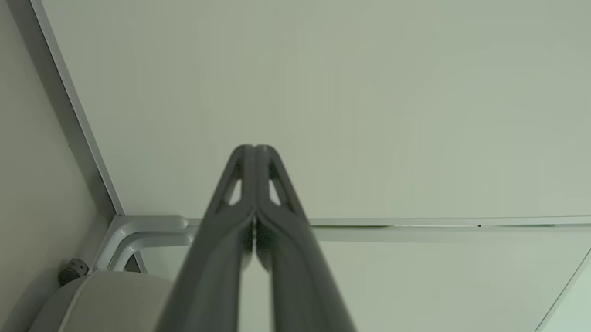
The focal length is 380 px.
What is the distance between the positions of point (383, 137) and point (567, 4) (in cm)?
32.4

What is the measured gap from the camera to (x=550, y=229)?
860 mm

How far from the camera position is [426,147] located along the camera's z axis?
72.3 centimetres

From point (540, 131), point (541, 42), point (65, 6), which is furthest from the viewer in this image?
point (540, 131)

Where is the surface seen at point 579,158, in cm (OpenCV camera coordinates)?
(50.6, -1.5, 73.7)

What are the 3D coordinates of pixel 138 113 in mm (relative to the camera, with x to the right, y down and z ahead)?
(-288, -96, 662)

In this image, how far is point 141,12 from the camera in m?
0.54

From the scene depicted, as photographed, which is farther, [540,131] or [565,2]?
[540,131]

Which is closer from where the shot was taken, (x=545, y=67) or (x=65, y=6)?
(x=65, y=6)

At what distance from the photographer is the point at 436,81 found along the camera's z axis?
636 millimetres

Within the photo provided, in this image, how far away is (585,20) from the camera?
0.57m

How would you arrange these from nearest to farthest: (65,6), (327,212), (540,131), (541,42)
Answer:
(65,6) < (541,42) < (540,131) < (327,212)

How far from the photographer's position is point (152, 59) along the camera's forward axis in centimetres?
59.1

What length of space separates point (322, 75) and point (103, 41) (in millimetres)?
364

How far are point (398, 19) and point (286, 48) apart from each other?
0.557 ft

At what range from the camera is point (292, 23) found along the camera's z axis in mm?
566

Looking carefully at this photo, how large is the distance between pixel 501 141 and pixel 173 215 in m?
0.67

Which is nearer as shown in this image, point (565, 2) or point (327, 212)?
point (565, 2)

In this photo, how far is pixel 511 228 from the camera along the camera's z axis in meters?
0.86

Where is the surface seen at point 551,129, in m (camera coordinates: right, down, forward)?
(0.434, -0.064, 0.696)

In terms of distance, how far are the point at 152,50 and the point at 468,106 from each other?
53.3 cm

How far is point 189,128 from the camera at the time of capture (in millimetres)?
684

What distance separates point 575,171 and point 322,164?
461 mm
